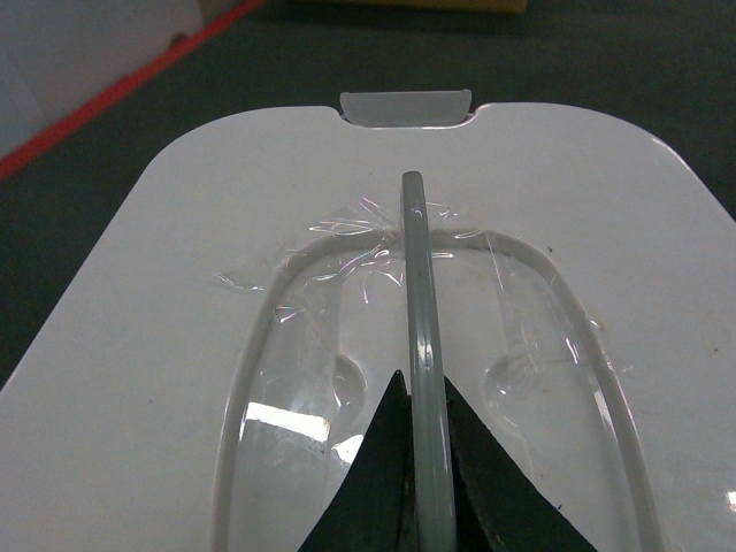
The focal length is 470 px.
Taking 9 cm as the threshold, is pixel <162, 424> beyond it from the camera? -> yep
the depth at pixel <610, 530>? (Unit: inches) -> roughly 3.9 in
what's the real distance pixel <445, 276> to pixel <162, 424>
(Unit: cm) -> roughly 9.0 cm
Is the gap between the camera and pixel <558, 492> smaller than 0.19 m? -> yep
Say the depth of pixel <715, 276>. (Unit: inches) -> roughly 5.7 in
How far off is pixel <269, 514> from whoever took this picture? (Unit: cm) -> roughly 10.3 cm
